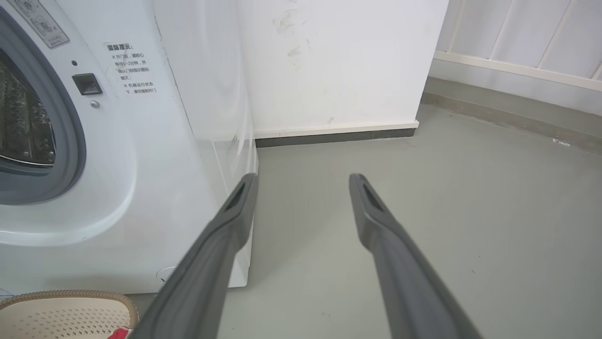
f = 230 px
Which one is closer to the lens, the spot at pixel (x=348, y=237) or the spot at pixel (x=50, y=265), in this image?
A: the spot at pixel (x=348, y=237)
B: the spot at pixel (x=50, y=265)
B
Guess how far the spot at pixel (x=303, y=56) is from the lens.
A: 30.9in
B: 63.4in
A
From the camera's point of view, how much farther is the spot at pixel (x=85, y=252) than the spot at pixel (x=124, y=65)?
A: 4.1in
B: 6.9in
B
